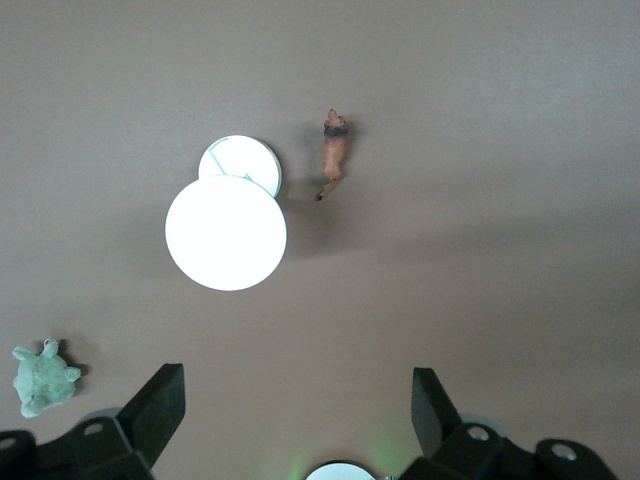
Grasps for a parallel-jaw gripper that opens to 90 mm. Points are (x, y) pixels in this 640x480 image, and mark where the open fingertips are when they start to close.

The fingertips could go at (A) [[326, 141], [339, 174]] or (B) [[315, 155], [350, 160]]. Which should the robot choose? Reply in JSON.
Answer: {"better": "B", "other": "finger_hits_object"}

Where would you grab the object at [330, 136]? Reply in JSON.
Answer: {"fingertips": [[315, 151], [351, 155]]}

